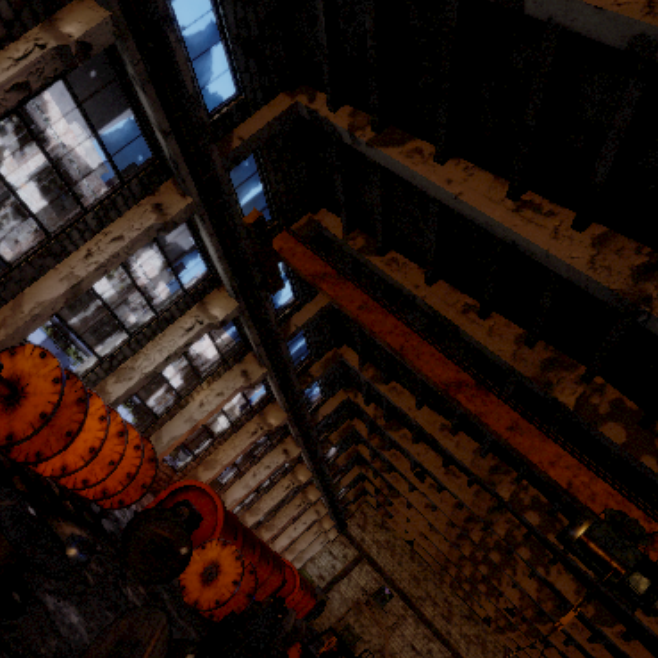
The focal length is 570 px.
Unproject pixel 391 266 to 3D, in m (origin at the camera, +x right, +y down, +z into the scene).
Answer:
(1.65, -1.74, 16.88)

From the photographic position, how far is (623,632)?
23.7 m

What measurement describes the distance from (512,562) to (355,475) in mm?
13820

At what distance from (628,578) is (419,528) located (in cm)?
2912

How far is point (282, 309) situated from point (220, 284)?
424cm

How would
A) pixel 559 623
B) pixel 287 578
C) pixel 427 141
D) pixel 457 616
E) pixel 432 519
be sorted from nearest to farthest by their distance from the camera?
pixel 559 623
pixel 427 141
pixel 287 578
pixel 432 519
pixel 457 616

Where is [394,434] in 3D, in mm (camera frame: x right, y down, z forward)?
(2996, 5187, 28397)

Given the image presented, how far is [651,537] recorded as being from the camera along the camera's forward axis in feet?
38.9

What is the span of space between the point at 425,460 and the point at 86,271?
19.8 meters

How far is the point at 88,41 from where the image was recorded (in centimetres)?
905

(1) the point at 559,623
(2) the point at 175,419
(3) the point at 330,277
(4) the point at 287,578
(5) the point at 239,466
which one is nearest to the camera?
(1) the point at 559,623

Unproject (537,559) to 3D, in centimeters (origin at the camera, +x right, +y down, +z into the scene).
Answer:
(851, 972, 2519)

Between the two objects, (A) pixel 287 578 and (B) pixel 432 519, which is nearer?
(A) pixel 287 578

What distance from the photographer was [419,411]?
79.2ft

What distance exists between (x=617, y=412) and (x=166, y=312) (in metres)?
11.7

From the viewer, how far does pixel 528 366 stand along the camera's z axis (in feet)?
49.2

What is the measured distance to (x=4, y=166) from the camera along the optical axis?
96.2ft

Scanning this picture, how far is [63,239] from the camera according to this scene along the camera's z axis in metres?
12.1

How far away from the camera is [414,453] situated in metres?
27.8

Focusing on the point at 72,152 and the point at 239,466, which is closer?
the point at 239,466

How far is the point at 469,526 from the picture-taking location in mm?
30289

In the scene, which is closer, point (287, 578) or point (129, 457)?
point (129, 457)

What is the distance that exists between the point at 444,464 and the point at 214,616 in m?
14.6
